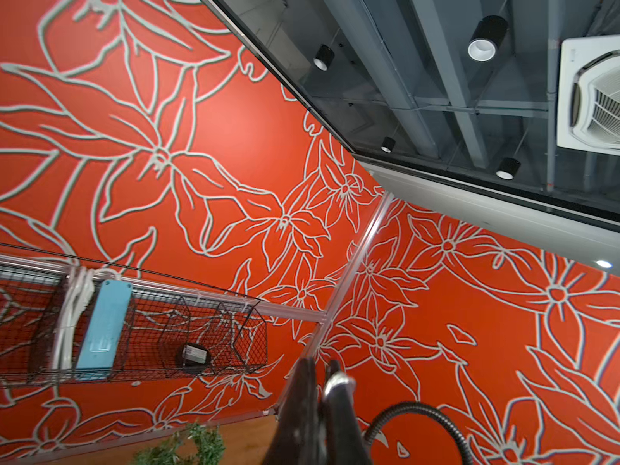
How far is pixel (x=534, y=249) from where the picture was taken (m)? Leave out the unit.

0.698

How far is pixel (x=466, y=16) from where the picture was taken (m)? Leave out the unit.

2.043

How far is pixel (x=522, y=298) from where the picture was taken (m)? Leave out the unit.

0.688

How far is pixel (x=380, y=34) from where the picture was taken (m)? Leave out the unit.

2.424

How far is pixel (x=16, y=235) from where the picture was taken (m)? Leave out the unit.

0.466

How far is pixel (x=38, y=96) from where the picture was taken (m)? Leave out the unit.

0.422

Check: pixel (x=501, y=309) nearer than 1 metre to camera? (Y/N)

Y.

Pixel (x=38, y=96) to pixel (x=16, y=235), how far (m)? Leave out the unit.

0.220

